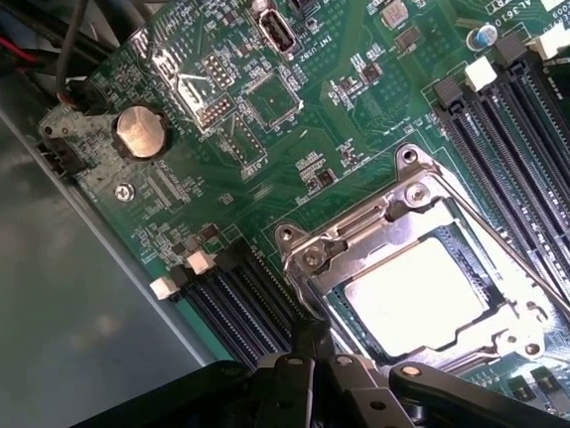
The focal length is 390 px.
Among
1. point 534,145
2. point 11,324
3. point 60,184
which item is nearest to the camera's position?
point 534,145

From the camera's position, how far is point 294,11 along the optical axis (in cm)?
13.4

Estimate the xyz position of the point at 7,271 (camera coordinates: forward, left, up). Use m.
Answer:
(0.172, 0.124, -0.026)

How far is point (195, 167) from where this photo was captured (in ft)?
0.517

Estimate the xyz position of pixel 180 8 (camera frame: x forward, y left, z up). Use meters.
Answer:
(0.141, 0.038, 0.075)

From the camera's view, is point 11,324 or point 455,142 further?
point 11,324

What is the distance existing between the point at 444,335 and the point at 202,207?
0.110 meters

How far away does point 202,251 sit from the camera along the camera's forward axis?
149 mm

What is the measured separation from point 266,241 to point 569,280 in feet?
0.387

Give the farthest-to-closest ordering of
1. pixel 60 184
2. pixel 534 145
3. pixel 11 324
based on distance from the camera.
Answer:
1. pixel 11 324
2. pixel 60 184
3. pixel 534 145

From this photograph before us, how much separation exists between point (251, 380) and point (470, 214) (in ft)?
0.292

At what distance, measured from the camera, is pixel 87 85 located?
0.150 metres

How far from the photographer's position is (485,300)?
151mm

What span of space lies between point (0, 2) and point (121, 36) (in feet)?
0.146

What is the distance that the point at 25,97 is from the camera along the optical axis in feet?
0.538

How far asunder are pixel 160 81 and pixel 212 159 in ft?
0.116

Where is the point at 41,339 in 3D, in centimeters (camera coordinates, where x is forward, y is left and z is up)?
(18.1, 11.5, -5.9)

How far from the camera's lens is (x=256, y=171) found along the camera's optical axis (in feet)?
0.506

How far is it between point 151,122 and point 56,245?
0.226 ft

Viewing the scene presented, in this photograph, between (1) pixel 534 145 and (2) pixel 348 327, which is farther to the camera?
(2) pixel 348 327

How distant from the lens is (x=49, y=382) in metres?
0.188

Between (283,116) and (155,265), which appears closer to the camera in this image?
(283,116)

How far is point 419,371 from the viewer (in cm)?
9.8
